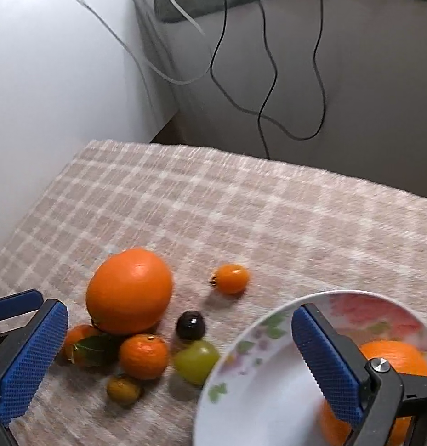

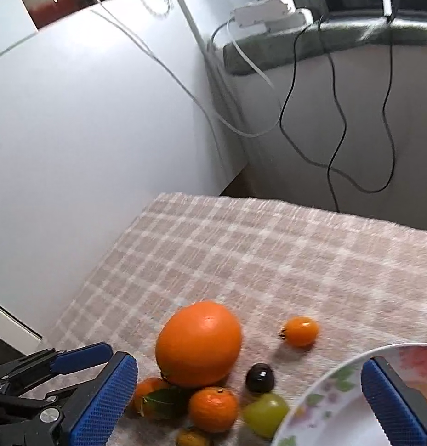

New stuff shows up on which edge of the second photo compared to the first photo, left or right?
left
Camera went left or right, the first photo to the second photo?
left
